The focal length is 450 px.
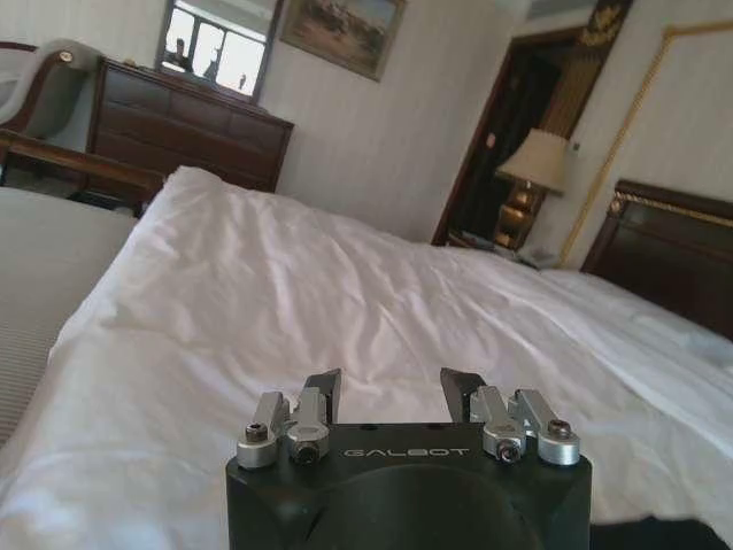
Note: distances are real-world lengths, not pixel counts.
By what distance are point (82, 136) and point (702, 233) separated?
361.3 cm

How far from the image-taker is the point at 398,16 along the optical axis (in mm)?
3401

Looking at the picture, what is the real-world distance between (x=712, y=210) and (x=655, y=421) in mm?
1584

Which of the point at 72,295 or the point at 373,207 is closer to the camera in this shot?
the point at 72,295

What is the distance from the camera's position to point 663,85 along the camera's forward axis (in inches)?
92.26

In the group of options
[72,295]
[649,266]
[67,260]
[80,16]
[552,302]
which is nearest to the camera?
[72,295]

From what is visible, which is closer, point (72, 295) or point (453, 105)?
point (72, 295)

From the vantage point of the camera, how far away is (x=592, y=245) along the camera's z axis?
247.1cm

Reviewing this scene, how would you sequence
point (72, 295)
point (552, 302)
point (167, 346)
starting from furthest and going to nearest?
point (552, 302) > point (72, 295) > point (167, 346)

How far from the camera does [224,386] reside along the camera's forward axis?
48.3 centimetres

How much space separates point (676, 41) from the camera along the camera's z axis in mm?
2339

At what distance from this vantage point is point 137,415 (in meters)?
0.376

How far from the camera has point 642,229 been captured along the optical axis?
2250mm

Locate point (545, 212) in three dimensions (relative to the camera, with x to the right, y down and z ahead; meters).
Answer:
(1.153, -0.400, 2.923)

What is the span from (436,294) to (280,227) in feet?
1.487

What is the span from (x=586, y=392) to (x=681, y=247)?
62.22 inches

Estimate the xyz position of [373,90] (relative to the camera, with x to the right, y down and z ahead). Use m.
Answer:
(0.058, -1.445, 3.554)

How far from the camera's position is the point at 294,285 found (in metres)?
0.859

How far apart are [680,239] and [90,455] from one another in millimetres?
2416

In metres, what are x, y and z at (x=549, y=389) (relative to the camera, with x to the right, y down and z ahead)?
(0.349, 0.219, 0.856)

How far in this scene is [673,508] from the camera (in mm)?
608

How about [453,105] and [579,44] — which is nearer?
[579,44]

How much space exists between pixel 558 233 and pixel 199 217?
7.668 feet
